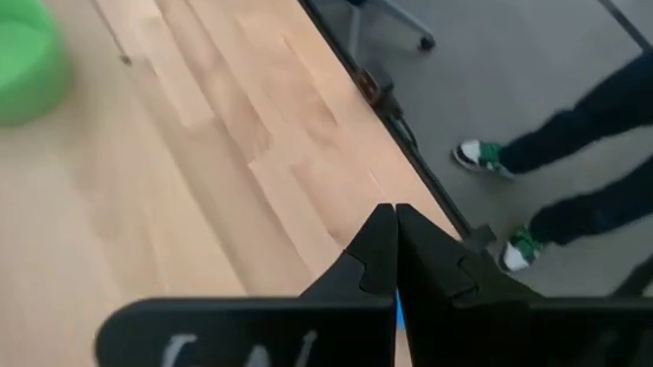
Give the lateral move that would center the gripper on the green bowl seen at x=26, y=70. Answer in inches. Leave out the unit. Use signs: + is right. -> -10.6
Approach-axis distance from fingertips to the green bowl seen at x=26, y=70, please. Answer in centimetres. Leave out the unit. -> 20.0
